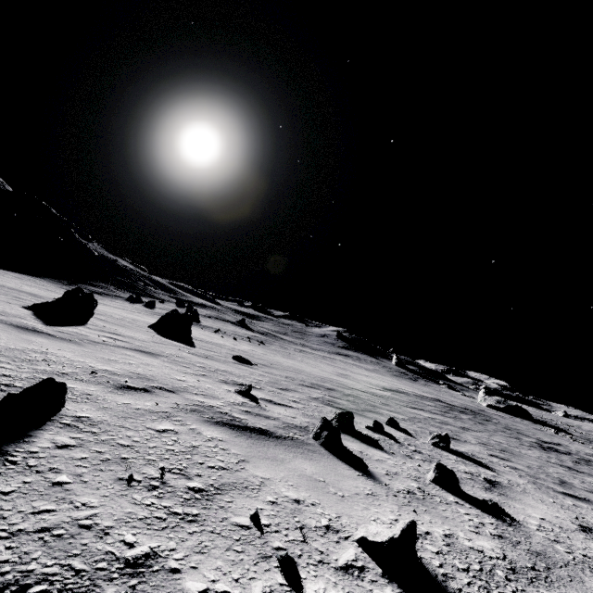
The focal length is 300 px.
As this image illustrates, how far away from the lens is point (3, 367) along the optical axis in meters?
2.62

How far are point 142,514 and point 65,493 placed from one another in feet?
1.12

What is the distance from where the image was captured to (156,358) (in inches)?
224

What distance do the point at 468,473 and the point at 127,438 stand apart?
4.48 meters

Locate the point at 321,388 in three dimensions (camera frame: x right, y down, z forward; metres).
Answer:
(0.86, 3.12, 10.03)

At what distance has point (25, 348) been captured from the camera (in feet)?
11.3

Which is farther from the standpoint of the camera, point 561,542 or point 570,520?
point 570,520

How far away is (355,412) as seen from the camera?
679cm

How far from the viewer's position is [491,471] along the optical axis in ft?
16.1

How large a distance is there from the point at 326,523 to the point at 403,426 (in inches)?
239

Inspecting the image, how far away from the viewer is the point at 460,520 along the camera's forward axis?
2.33 meters

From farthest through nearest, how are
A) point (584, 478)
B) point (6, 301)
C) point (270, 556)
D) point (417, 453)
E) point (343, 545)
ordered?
point (584, 478) > point (6, 301) > point (417, 453) > point (343, 545) > point (270, 556)

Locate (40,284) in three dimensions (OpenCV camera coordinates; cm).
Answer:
(-2345, -106, 2714)

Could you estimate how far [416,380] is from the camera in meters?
57.3

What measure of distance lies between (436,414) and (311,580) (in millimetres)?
15446

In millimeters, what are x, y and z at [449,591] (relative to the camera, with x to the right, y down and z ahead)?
(732, 1409, 1416)

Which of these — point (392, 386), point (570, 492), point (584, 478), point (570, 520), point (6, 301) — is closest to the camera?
point (570, 520)

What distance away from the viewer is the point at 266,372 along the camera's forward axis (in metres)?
9.79

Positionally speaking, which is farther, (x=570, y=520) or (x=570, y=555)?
(x=570, y=520)

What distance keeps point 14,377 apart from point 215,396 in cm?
212

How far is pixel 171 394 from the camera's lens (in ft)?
11.3

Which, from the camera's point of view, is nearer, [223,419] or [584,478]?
[223,419]

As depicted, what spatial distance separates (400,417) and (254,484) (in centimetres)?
811
